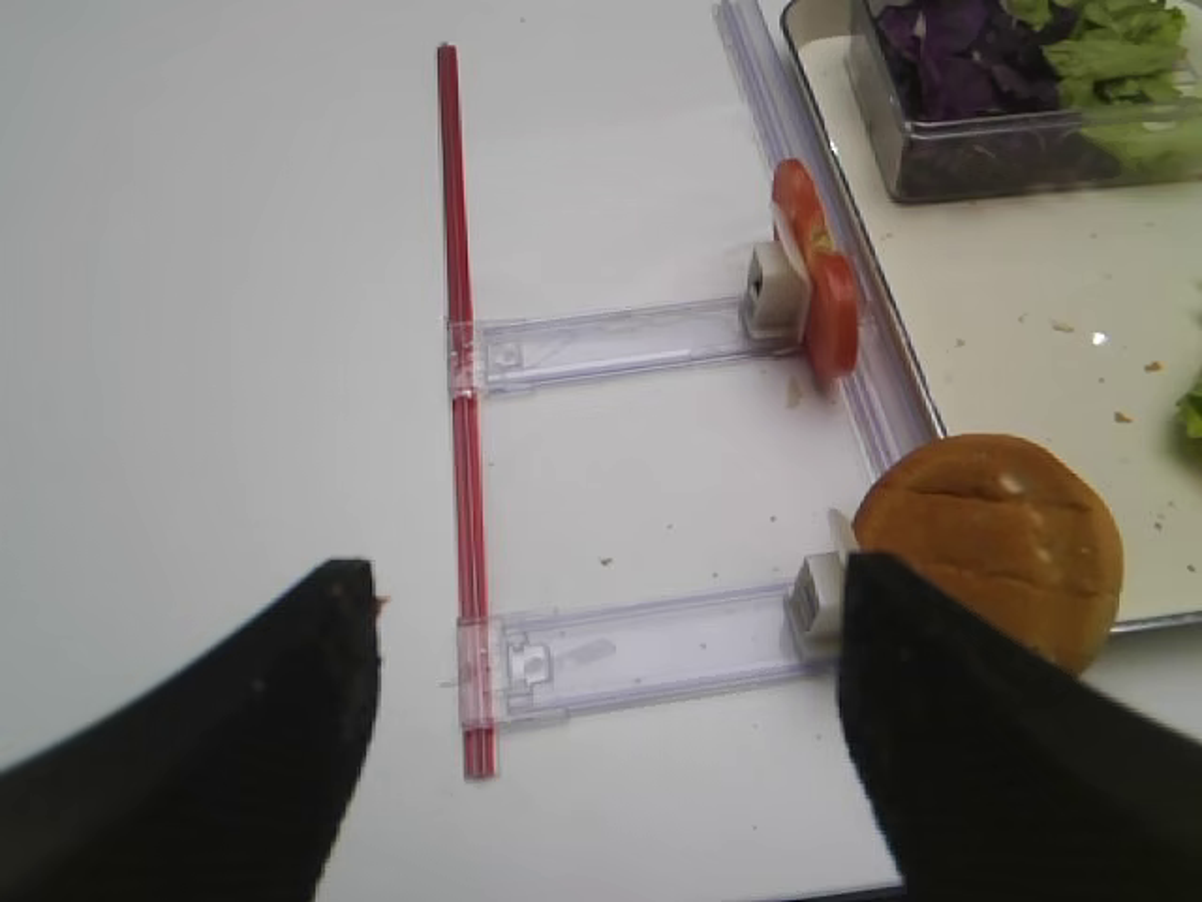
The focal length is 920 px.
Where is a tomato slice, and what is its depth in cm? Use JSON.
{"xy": [832, 324], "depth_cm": 34.8}
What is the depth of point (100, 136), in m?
0.503
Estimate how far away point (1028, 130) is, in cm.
41.0
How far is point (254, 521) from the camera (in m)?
0.369
